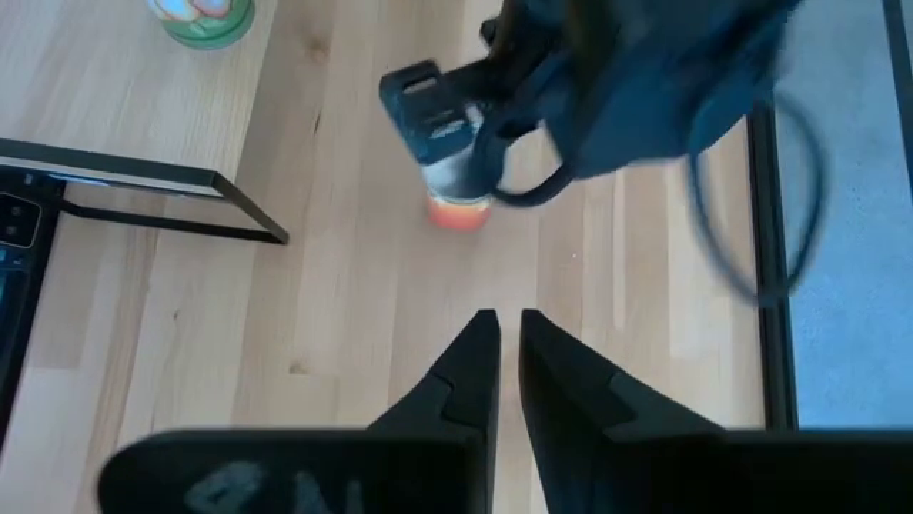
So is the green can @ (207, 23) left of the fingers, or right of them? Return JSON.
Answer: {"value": "left"}
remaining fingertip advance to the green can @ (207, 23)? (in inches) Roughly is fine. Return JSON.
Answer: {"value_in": 10}
